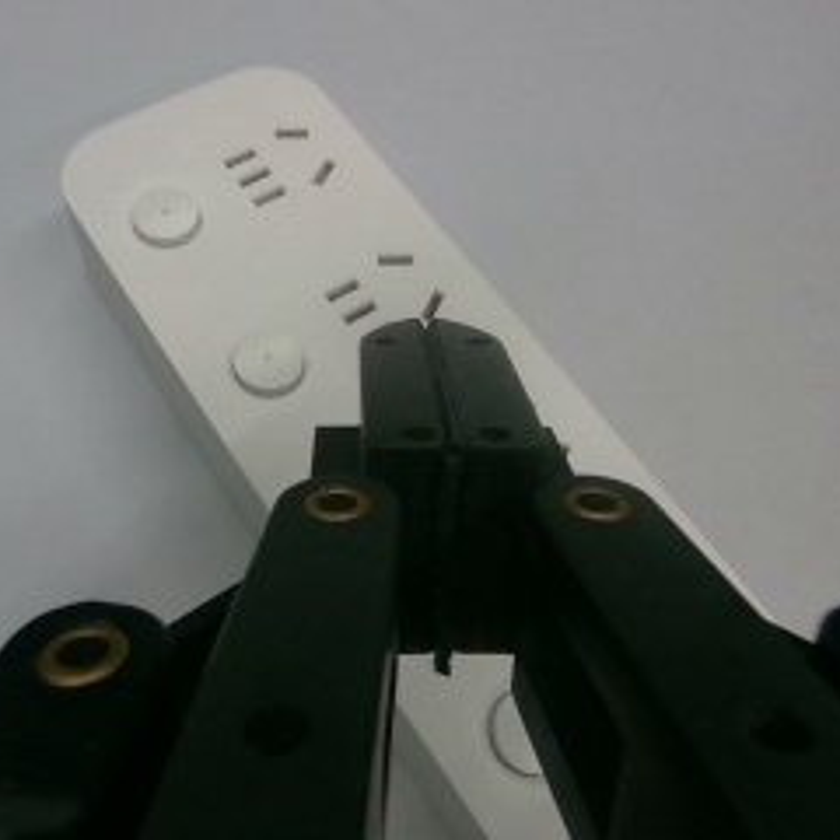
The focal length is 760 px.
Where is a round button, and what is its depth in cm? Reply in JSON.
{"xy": [166, 211], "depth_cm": 16.7}
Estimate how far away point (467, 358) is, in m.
0.105
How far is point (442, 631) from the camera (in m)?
0.087
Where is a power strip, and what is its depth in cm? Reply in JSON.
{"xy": [264, 246], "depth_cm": 16.8}
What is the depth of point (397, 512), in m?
0.075
